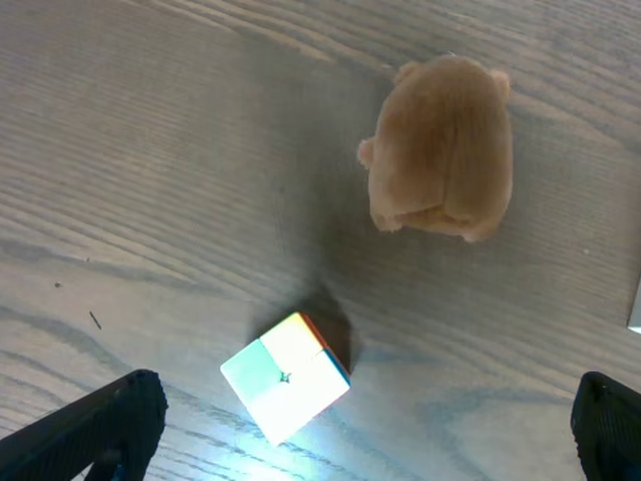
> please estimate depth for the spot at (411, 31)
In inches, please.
12.7
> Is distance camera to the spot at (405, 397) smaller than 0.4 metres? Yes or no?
Yes
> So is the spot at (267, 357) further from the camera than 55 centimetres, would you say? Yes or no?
No
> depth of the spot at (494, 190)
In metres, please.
0.232
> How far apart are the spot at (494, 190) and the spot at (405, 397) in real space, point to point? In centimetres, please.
13.9
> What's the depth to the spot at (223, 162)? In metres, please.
0.309
